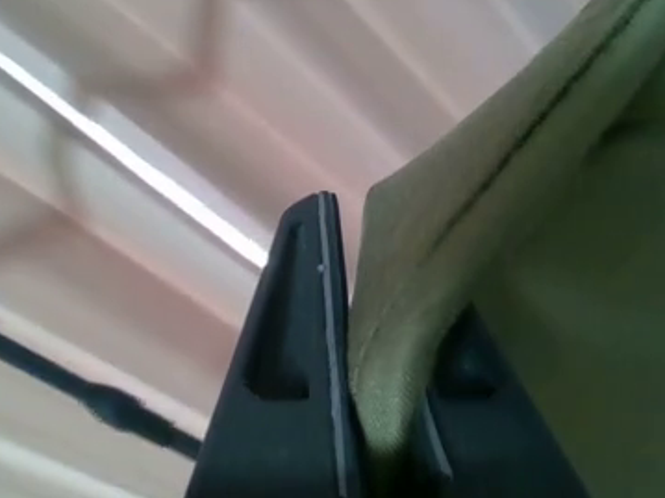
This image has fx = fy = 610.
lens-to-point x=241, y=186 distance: 629 millimeters
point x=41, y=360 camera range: 497 millimeters
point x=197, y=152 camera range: 601 millimeters
